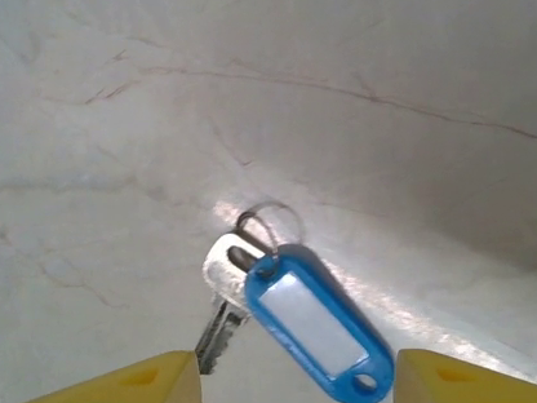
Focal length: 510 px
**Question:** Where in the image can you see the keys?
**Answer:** (296, 315)

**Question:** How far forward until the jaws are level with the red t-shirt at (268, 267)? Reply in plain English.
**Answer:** I'd need a view that shows the red t-shirt, and this one doesn't.

